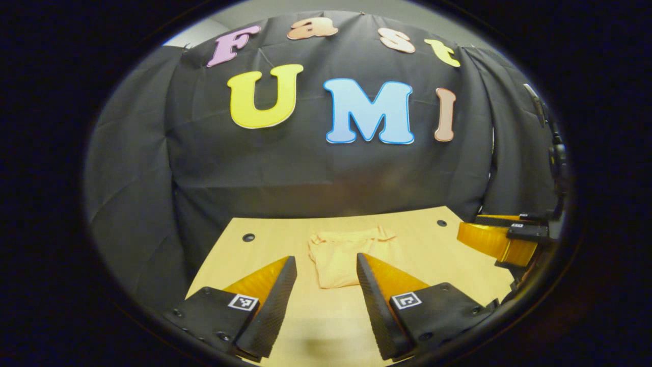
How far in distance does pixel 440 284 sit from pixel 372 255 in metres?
0.525

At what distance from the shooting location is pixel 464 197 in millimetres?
771

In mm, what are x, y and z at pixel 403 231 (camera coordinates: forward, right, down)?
(658, 352, 225)

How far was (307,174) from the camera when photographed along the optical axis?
0.715 metres

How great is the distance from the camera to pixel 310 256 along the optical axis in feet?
1.848

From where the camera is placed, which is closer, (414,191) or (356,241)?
(356,241)

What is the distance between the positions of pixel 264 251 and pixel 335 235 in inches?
12.45

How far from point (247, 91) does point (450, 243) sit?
3.861ft

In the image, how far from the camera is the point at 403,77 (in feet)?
1.651

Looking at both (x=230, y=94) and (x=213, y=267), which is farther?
(x=230, y=94)

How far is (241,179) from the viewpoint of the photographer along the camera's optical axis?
2.352ft

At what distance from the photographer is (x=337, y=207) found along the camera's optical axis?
78.4cm

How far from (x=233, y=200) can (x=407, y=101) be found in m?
1.003

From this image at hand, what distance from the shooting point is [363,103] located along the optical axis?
580 millimetres

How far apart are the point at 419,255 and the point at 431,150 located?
0.549 metres

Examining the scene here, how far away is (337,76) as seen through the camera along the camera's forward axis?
53.0cm

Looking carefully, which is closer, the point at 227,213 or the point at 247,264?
the point at 247,264

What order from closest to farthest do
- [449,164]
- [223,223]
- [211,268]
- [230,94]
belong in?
[211,268] → [230,94] → [449,164] → [223,223]

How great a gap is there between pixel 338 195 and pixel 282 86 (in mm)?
614

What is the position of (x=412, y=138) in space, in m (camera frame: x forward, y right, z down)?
(0.634, 0.395, -0.250)

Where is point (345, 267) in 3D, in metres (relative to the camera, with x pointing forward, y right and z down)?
(0.496, 0.067, 0.313)

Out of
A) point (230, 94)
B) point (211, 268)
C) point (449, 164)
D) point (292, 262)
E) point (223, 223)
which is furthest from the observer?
point (223, 223)

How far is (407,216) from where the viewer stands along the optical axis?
2.486 feet
